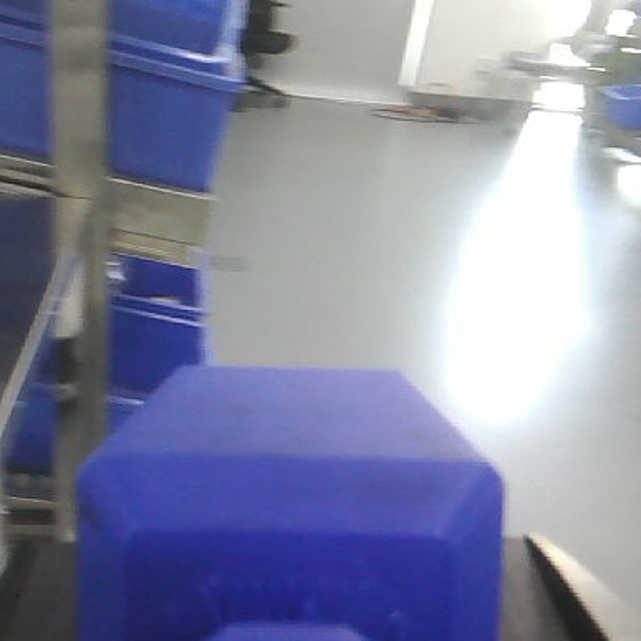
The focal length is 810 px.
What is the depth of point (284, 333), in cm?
286.8
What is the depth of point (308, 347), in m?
2.82
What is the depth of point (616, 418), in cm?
252.2
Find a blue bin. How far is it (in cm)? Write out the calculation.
Location: (302, 501)
Endpoints: (80, 581), (499, 581)
Apparent span = 499 − 80 = 419 px
True span ≈ 4.0 cm
Distance = focal length × true span ÷ apparent span = 810 × 4.0 ÷ 419 = 7.7 cm
